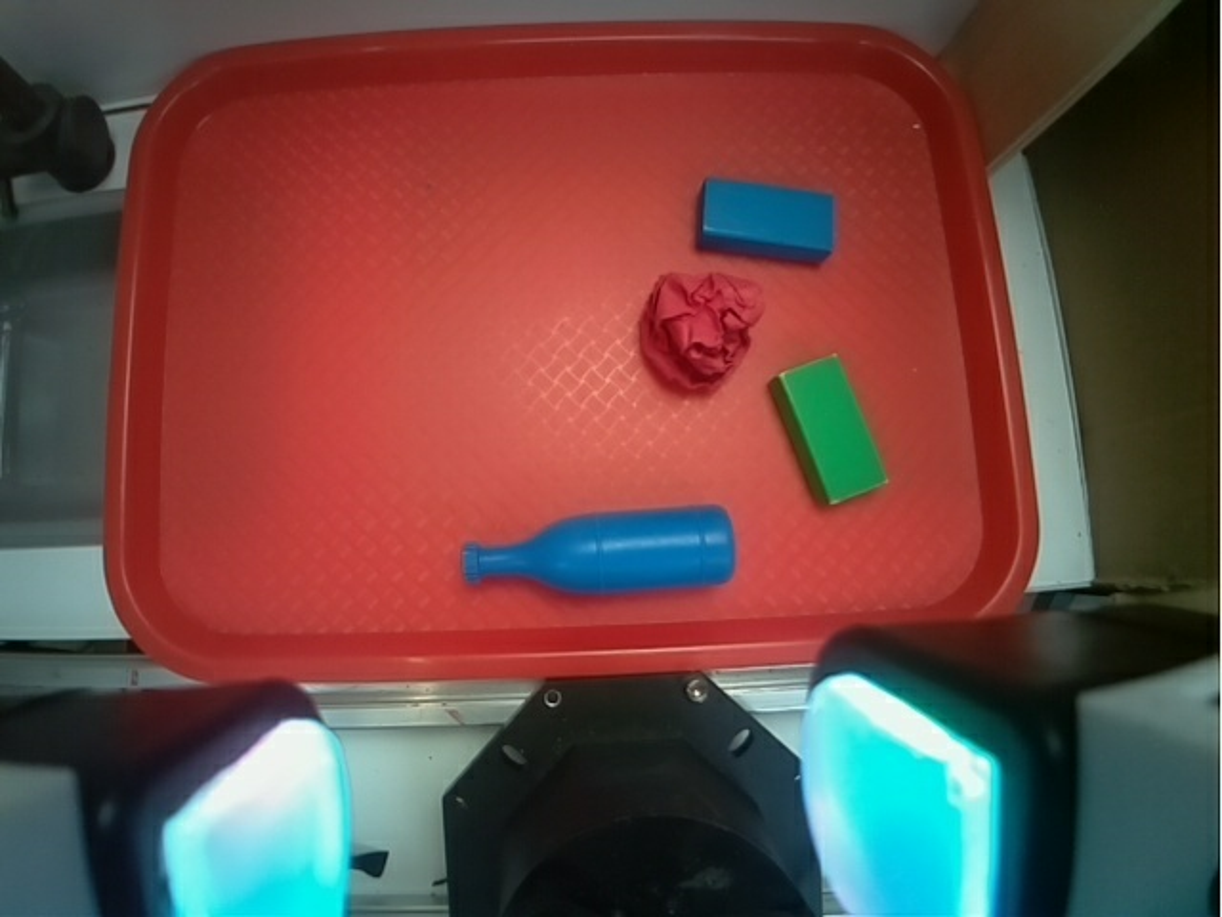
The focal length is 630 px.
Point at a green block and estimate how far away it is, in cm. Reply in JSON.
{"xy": [816, 402], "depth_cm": 27.4}
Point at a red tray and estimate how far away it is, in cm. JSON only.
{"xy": [401, 243], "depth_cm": 29.5}
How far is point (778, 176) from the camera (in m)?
0.301
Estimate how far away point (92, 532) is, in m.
0.286
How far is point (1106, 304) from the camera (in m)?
0.274
